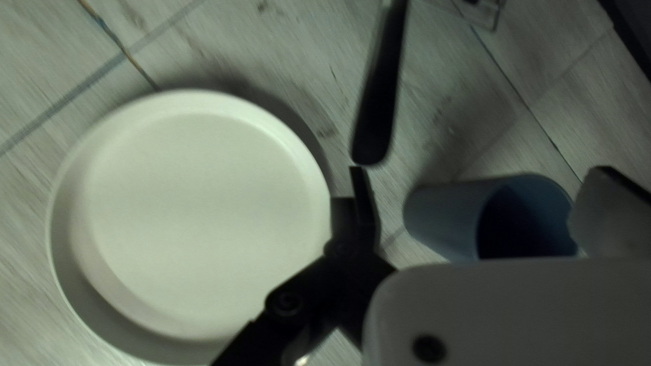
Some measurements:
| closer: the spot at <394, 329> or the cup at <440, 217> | spot at <394, 329> |
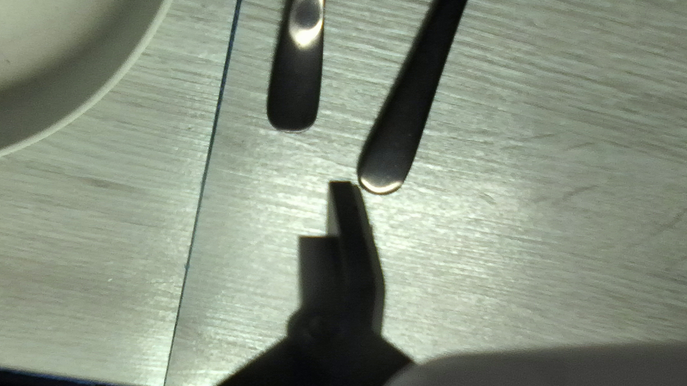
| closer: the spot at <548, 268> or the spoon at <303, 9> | spoon at <303, 9> |
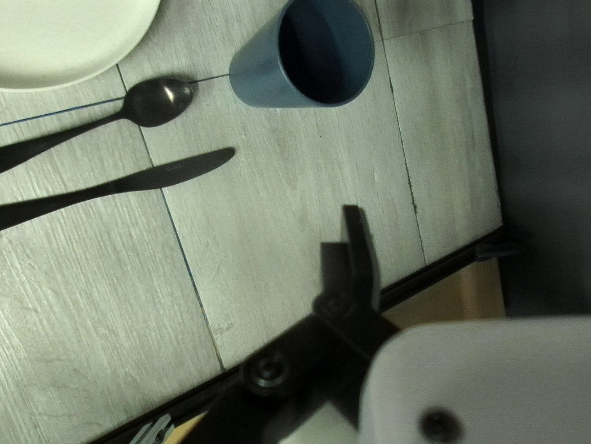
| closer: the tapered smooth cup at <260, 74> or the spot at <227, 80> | tapered smooth cup at <260, 74> |
